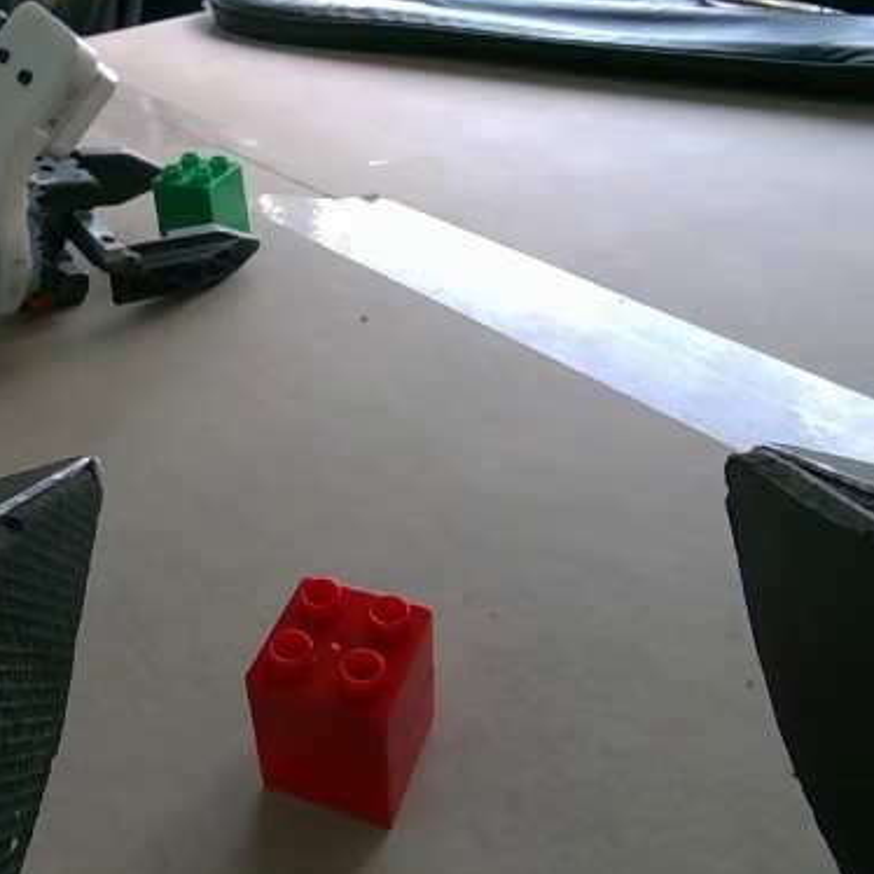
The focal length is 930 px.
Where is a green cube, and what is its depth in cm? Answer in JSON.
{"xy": [202, 188], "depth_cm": 39.6}
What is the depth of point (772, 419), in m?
0.297
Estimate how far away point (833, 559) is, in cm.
7.7
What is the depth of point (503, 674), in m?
0.224
